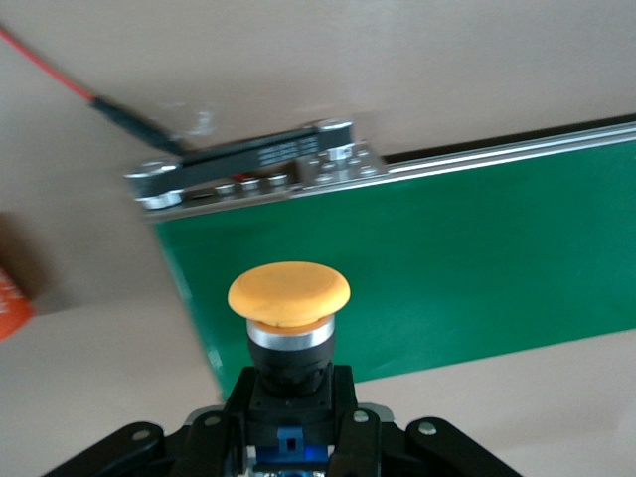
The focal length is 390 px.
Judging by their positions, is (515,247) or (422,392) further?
(422,392)

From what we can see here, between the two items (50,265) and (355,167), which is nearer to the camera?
(355,167)

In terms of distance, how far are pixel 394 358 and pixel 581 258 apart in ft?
0.452

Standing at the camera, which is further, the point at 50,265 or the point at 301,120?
the point at 50,265

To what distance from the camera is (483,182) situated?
0.213m

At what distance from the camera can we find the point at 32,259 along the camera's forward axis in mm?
278

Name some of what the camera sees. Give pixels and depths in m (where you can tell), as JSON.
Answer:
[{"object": "yellow button", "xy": [287, 322], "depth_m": 0.121}, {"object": "tabletop", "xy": [297, 59], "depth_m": 0.235}, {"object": "red wire", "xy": [51, 69]}, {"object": "dark-green belt", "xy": [448, 259], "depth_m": 0.234}, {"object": "yellow-capped button", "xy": [287, 297], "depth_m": 0.124}, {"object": "metal end bracket", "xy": [253, 169], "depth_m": 0.210}]

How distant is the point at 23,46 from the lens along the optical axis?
0.216 metres

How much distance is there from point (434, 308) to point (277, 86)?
0.174 m

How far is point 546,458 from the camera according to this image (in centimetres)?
48.2

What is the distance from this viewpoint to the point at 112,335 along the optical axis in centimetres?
31.8

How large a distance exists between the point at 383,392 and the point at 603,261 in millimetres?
232

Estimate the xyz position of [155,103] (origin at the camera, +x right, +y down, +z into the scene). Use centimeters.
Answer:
(-10.3, -8.6, 23.8)

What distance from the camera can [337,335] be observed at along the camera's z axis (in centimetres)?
25.4

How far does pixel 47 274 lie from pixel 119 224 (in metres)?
0.073

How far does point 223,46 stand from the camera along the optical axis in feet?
0.745

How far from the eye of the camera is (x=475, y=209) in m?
0.220

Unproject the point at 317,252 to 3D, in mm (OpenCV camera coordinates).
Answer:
(-2, 6, 222)
